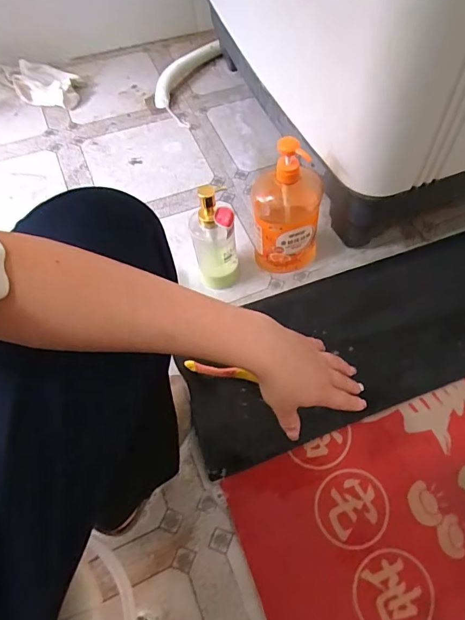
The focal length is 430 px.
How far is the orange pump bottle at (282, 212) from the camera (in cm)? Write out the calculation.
Opposite edges: (287, 136), (287, 273)
Physical size ~ 24.0 cm
Size in pixels = 273 - 136 = 137 px
Distance from the camera = focal length * physical size / size in pixels = 430 * 24.0 / 137 = 75.3 cm
